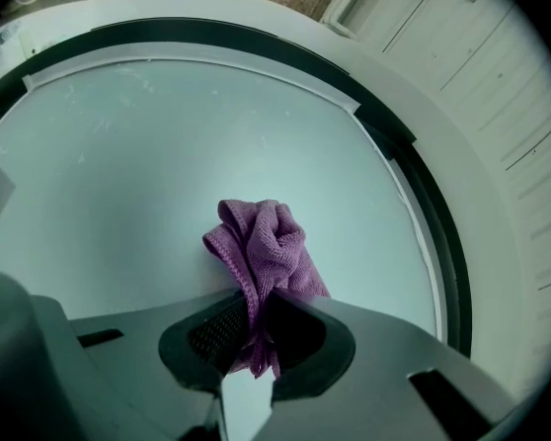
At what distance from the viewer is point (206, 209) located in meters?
0.122

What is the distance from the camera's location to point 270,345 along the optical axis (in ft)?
0.316

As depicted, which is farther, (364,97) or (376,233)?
(364,97)

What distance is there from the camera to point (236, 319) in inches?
3.24

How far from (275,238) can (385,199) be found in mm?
292

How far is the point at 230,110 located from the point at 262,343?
29.0 cm

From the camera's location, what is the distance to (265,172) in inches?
6.54

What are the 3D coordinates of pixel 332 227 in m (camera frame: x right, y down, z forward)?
(0.068, 0.009, 0.175)

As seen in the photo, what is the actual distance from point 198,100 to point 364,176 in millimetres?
330

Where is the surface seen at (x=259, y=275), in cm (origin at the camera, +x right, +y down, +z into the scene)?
(-1.1, 3.8, 10.0)

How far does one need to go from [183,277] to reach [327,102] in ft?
1.937

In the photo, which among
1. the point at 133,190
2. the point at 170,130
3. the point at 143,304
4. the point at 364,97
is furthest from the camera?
the point at 364,97

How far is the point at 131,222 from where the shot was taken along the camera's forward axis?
0.090 m

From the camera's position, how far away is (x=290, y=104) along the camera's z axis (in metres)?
0.284

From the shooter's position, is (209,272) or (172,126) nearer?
(209,272)

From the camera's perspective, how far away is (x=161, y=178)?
0.373 feet

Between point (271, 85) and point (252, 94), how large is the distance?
0.114 meters

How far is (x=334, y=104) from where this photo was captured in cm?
43.3

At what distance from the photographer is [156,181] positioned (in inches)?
4.36

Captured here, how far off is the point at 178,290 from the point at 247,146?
0.557 feet

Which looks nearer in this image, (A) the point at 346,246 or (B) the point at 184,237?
(B) the point at 184,237

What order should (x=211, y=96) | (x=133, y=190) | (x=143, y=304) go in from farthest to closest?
(x=211, y=96), (x=133, y=190), (x=143, y=304)

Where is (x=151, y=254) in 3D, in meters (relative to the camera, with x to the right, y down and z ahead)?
(-0.093, 0.027, 0.090)
